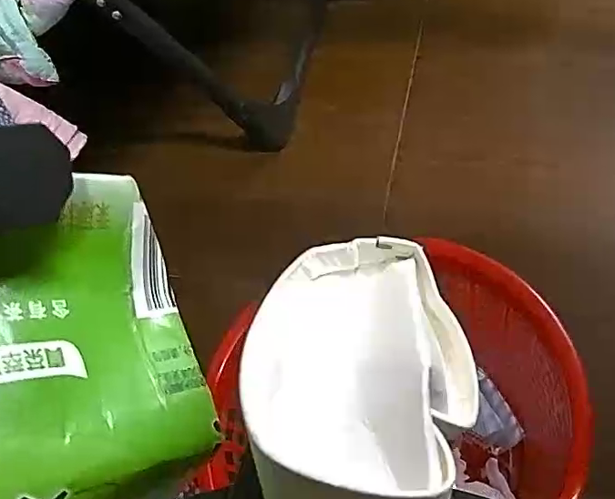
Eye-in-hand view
Input: Depth reading at point (166, 400)?
[a] 10 cm [b] 5 cm [c] 7 cm
Output: a
Input: Distance of point (572, 47) from the lens?
[a] 25 cm [b] 12 cm [c] 5 cm [d] 54 cm
Output: d
Input: Who is nearer to the camera, point (502, 295) or point (56, 418)?
[a] point (56, 418) [b] point (502, 295)
Output: a
Input: Can you tell how far point (398, 5) is from the camera?
[a] 65 cm [b] 43 cm [c] 29 cm
Output: a
Input: Point (139, 355) — depth?
[a] 10 cm [b] 6 cm
Output: a
